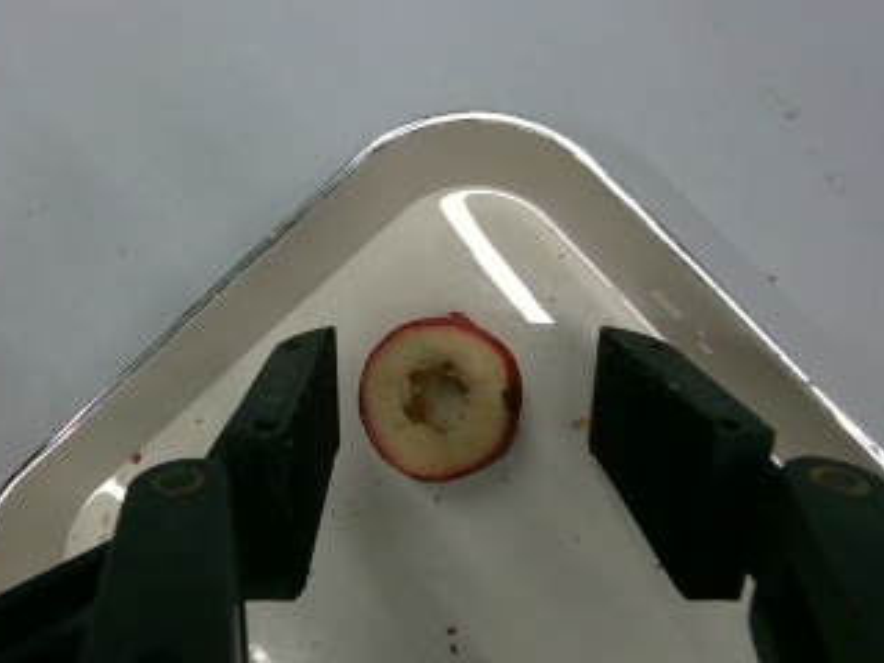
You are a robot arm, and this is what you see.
To place the apple slice at the tray near <490, 567>, would a person move it down or up in the picture?
[A] up
[B] down
B

Is the width of the apple slice under 7 centimeters?
[A] No
[B] Yes
B

